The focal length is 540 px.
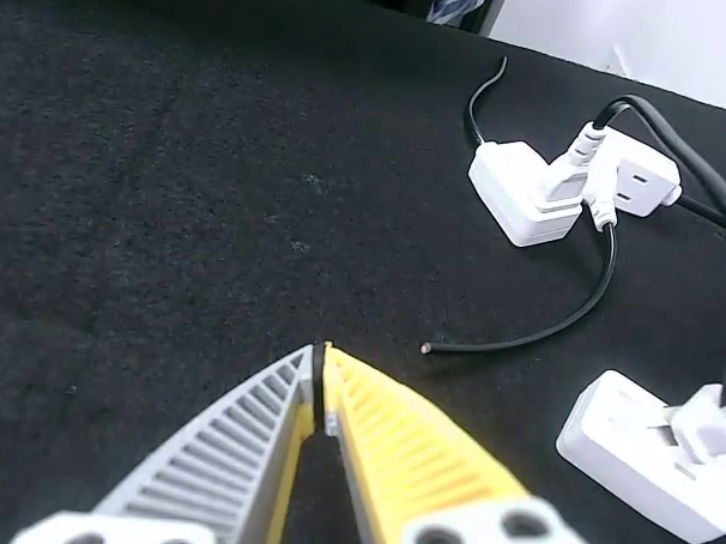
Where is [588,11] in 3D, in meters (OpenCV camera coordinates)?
(0.636, -0.734, 1.541)

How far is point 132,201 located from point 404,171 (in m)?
0.119

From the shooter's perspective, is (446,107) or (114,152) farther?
(446,107)

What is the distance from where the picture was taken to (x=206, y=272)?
0.187 metres

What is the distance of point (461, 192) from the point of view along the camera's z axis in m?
0.252

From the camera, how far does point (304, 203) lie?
221mm

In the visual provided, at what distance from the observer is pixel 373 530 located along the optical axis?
89 mm

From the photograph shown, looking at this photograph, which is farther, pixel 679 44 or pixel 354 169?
pixel 679 44

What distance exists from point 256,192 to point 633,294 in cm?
16.6

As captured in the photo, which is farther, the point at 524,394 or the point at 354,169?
the point at 354,169

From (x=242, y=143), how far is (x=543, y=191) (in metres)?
0.128

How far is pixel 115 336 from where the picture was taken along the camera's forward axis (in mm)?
164

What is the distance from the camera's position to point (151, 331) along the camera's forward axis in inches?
6.62

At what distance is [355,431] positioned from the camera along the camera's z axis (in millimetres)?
108

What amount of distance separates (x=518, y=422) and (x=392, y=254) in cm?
7.7

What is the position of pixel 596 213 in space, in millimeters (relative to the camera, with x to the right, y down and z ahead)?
(105, -26, 248)

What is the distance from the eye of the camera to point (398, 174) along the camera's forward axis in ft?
0.816

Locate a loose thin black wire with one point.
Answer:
(542,336)
